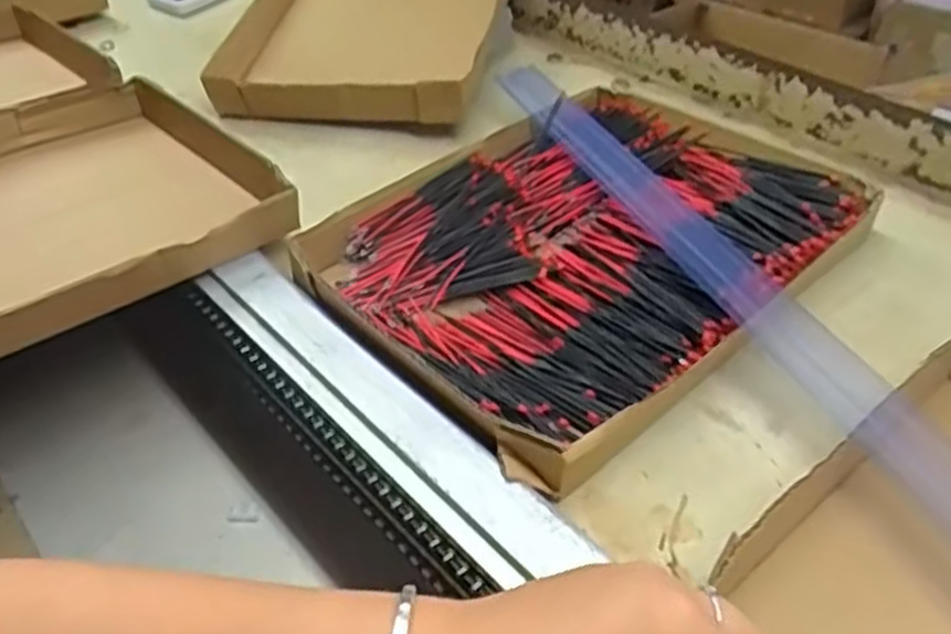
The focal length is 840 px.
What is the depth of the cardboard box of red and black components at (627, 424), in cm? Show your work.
Endpoints: (512, 480), (858, 178)
Actual span ≈ 28.9 cm
Span in the image = √((858 − 512)² + (480 − 178)²) = 459 px
Distance from the camera = focal length × actual span ÷ span in the image = 840 × 28.9 ÷ 459 = 52.9 cm
